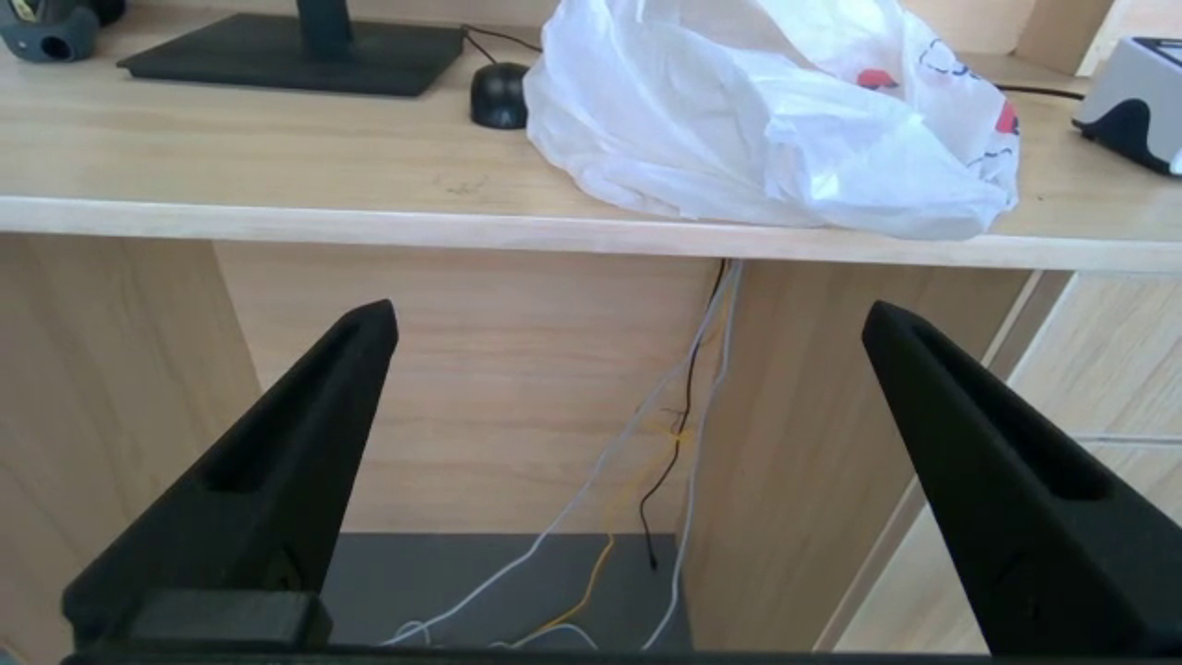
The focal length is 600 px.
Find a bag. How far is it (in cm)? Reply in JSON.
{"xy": [761, 111], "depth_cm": 21.9}
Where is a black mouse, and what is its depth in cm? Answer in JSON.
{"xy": [499, 95], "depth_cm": 41.3}
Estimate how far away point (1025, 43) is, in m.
0.710
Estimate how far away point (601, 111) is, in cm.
32.4
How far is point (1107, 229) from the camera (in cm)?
34.6
